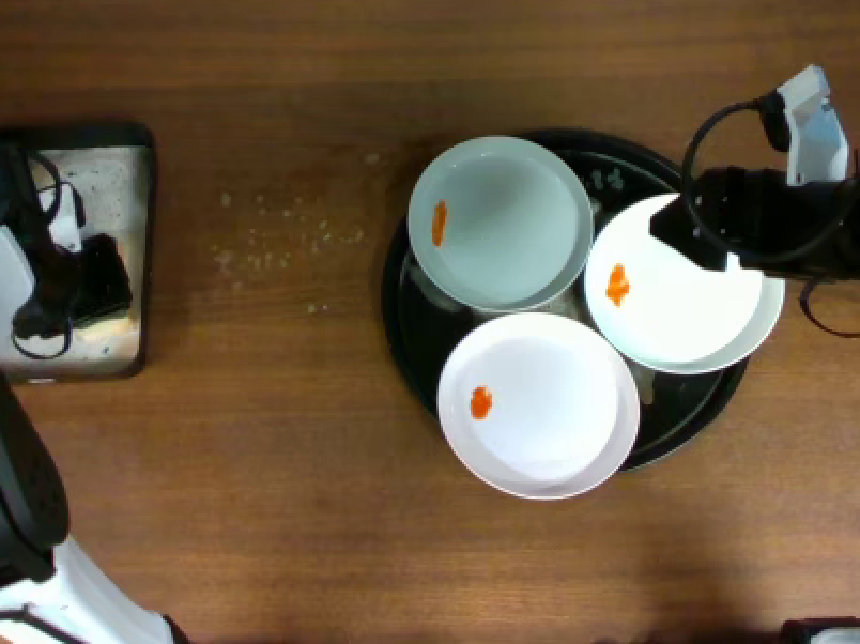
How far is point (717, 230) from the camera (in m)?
0.622
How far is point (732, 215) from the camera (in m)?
0.626
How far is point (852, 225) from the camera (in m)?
0.583
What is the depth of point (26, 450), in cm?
50.9
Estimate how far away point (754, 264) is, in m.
0.612
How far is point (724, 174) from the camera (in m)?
0.622
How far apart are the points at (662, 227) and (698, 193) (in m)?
0.047
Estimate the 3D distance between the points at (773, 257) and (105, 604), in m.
0.473
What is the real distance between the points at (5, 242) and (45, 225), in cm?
8.2
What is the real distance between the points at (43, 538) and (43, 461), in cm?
4.9
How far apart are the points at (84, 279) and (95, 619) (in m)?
0.327
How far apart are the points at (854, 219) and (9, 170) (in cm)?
61.8
